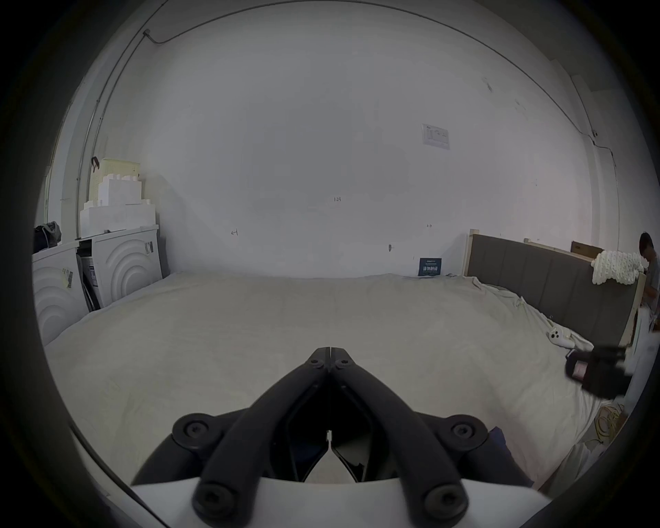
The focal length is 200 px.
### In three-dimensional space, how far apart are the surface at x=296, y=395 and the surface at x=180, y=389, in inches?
roughly 17.7 in

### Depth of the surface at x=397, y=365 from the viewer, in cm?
Approximately 43.0 cm.

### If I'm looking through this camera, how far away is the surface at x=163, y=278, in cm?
Roughly 111.3 cm from the viewpoint.

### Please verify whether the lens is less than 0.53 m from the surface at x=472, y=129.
no

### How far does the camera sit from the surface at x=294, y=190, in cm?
That's 109.9 cm.

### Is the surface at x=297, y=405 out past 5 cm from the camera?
yes

